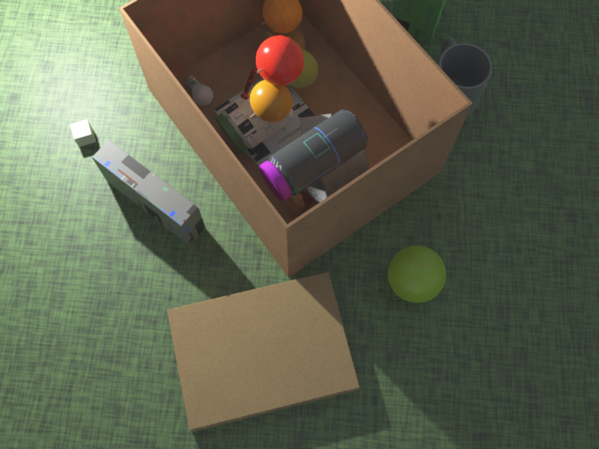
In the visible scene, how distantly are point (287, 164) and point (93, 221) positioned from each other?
362 mm

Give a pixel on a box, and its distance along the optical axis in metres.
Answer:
(150, 192), 1.035 metres

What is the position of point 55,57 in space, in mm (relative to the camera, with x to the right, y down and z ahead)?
(-415, -283, 1217)

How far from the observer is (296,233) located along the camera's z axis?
3.021 ft

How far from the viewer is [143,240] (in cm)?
110.4

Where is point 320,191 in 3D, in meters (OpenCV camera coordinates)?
(0.032, -0.049, 1.061)

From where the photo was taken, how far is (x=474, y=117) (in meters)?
1.180

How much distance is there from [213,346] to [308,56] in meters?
0.464

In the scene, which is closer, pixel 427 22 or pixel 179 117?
pixel 179 117

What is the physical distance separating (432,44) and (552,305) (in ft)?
1.585

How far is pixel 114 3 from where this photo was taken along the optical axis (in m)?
1.255

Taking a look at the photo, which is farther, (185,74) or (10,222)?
(185,74)

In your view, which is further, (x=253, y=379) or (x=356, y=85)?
(x=356, y=85)

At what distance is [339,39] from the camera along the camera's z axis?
1.173 m

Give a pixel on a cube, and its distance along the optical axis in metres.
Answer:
(82, 133), 1.136 metres

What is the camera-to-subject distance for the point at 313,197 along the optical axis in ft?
3.472

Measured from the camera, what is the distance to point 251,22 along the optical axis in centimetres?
121.4

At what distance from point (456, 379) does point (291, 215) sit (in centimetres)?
34.7

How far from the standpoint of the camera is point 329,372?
1.007m
